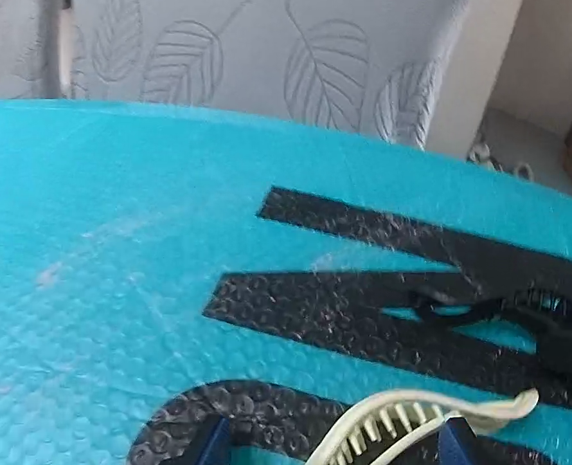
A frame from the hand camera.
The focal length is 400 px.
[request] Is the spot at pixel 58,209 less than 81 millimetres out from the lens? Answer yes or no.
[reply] no
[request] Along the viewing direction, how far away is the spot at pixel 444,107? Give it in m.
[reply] 1.303
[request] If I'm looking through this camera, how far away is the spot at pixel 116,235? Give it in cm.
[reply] 18.5
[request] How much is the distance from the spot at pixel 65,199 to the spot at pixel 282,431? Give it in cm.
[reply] 17.9
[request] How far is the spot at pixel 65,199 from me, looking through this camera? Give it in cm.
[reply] 20.7
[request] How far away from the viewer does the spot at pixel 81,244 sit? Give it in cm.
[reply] 18.1
